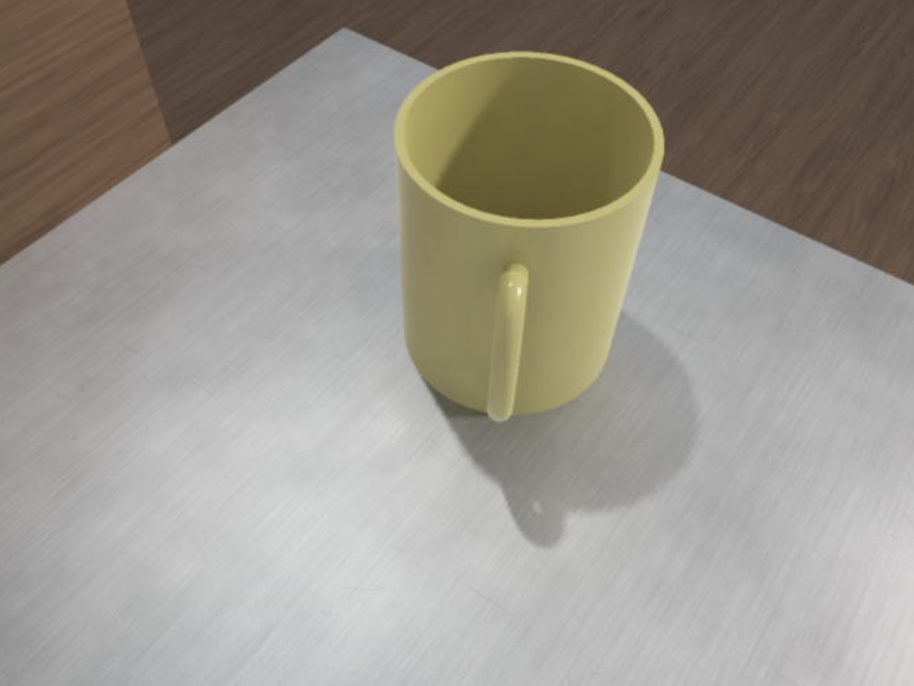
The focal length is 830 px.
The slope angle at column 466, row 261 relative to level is 90 deg.
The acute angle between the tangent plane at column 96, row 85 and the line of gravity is 0 deg.
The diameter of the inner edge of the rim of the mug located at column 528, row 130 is 4 in.
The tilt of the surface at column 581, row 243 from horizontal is 90 deg.
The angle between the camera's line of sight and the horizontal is 54 deg.
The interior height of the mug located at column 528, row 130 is 5 in.
